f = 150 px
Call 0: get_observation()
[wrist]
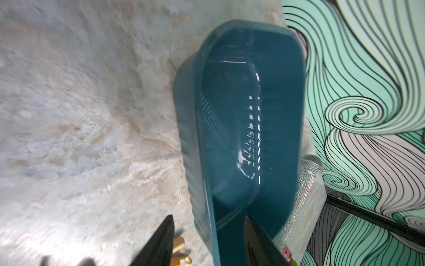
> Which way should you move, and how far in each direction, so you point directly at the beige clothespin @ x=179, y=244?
Left by 3.7 cm, down by 10.9 cm
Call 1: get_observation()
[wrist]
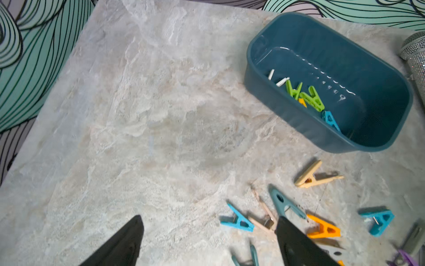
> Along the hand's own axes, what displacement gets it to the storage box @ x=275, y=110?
Right by 11.9 cm, up by 0.4 cm, forward by 19.6 cm
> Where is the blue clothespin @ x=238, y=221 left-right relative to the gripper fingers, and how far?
Right by 4.1 cm
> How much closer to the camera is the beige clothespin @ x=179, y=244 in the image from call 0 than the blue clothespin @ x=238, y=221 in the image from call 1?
3.1 cm
